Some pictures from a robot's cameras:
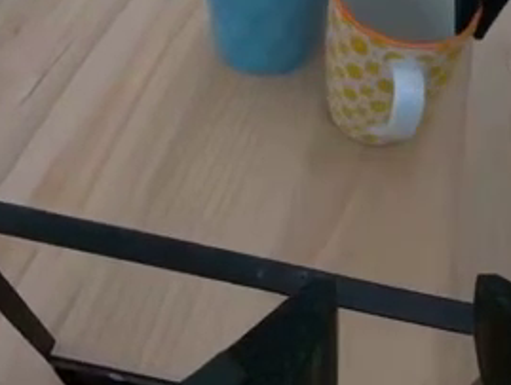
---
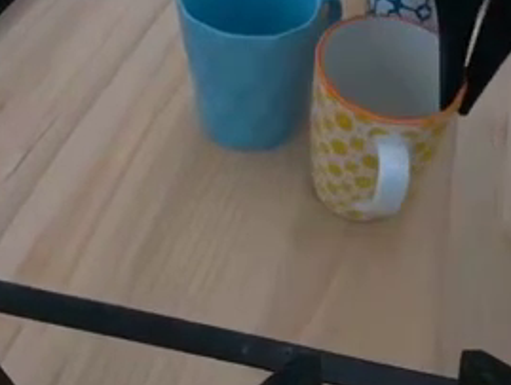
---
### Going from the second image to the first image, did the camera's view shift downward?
Yes.

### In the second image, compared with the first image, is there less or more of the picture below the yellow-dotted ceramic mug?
Less.

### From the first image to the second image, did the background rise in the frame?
No.

